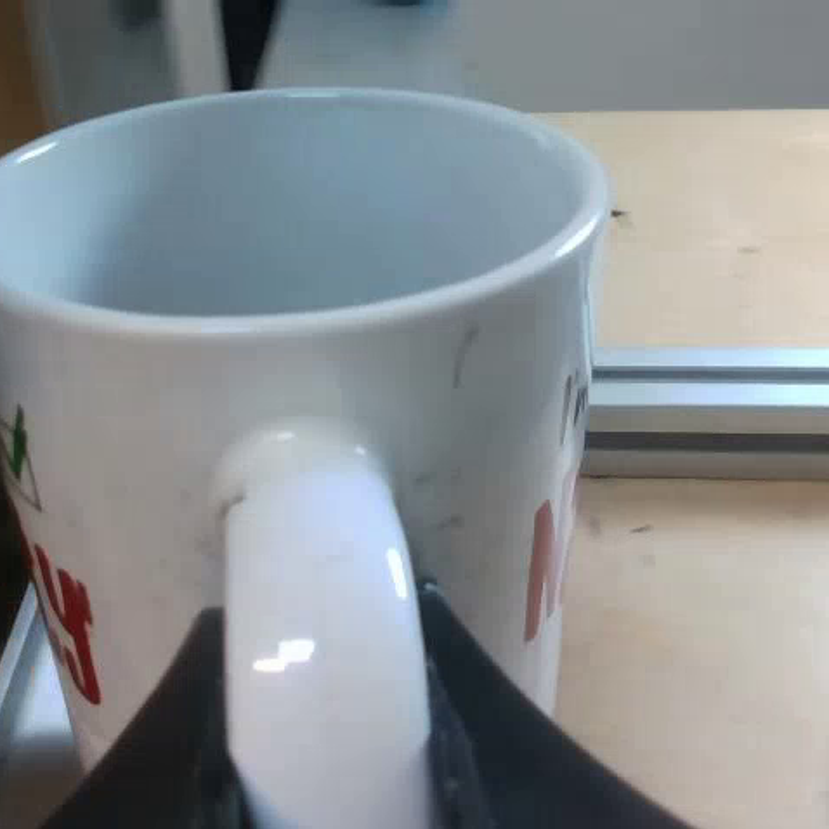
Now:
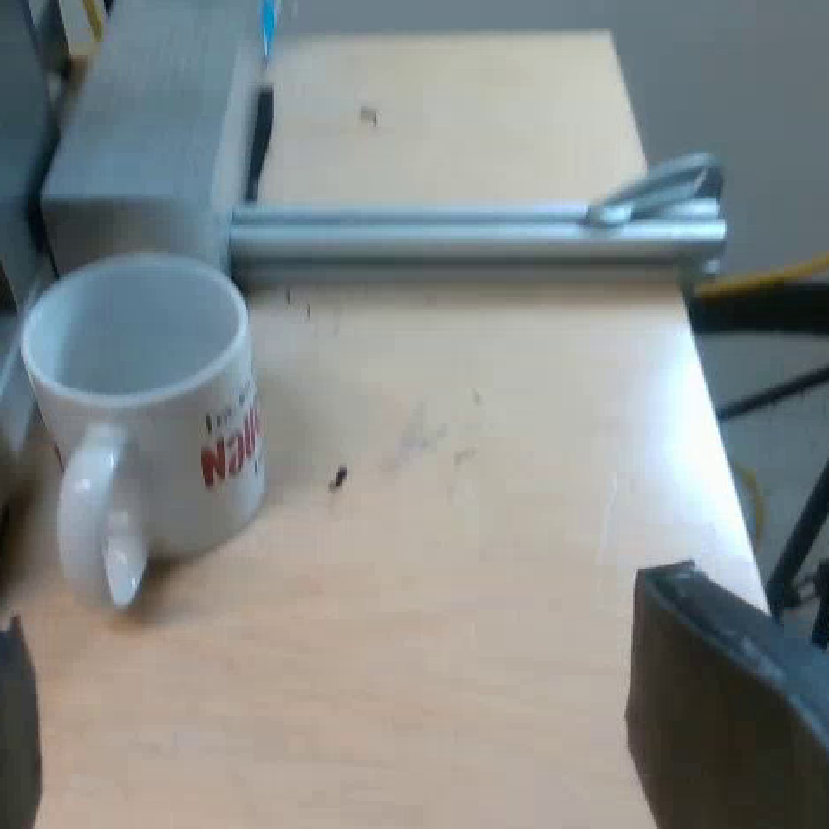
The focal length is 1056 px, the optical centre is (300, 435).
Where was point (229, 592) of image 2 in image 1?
out of view
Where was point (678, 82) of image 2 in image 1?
out of view
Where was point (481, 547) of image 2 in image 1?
out of view
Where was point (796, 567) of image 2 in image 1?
out of view
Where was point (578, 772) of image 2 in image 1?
out of view
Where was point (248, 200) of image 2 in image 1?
hidden
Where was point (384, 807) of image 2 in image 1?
out of view
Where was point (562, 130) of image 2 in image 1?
out of view
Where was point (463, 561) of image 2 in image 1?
out of view
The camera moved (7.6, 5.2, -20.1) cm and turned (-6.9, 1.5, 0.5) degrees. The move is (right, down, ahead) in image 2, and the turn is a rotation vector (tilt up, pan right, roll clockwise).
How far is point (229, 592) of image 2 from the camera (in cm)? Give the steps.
In image 1: out of view, so can't triangulate
Depth by eye ≈ 41.8 cm
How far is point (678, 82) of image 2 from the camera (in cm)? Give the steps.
In image 1: out of view, so can't triangulate
Depth by eye ≈ 133.5 cm
